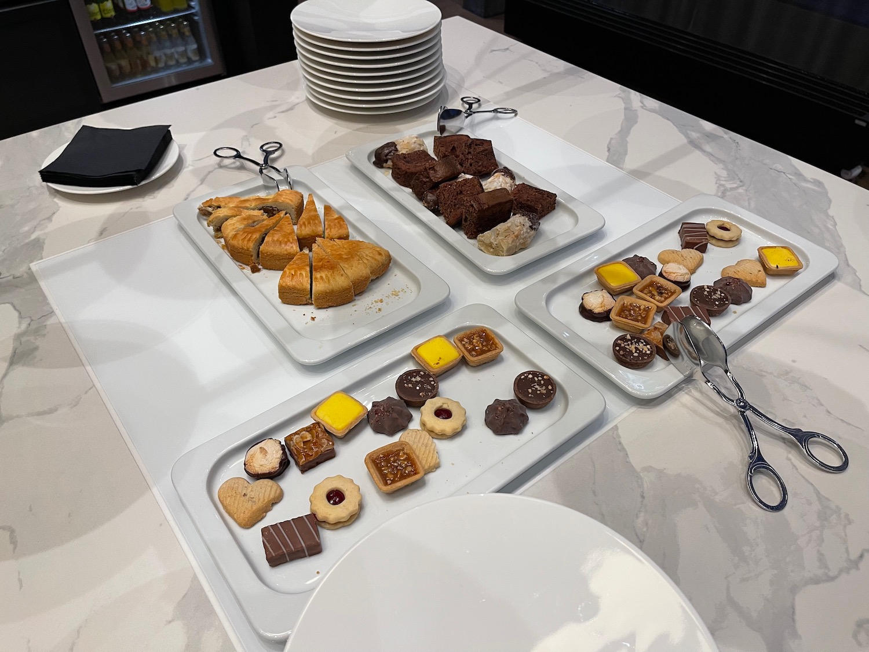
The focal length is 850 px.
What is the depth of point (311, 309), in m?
0.88
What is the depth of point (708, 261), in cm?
93.9
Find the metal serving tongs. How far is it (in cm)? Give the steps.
Pixel: (714, 353)
Edges: (672, 323), (830, 471)
Span in the image = √((830 - 672)² + (471 - 323)²) = 216 px
Physical span ≈ 20.2 cm
Distance from the camera = focal length · physical span / span in the image = 850 · 20.2 / 216 = 79.5 cm
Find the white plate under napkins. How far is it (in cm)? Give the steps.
Pixel: (102, 190)
Edges: (47, 184), (174, 164)
Span in the image = √((174 - 47)² + (184 - 164)²) = 129 px
Physical span ≈ 16.4 cm
Distance from the camera = focal length · physical span / span in the image = 850 · 16.4 / 129 = 108.1 cm
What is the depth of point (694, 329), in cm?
78.9
